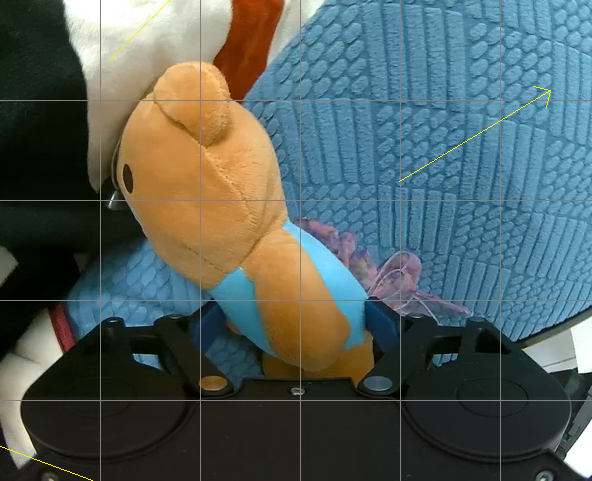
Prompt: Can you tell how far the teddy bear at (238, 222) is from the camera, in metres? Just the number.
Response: 0.113

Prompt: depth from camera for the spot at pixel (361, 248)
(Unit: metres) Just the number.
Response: 0.228

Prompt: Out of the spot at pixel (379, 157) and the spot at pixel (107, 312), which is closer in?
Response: spot at pixel (107, 312)

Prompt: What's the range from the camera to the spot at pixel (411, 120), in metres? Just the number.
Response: 0.167

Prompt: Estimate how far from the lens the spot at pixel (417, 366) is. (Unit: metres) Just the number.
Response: 0.065

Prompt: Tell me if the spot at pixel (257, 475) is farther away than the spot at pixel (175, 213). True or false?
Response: false

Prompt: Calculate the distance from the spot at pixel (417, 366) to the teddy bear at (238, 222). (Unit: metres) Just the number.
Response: 0.084

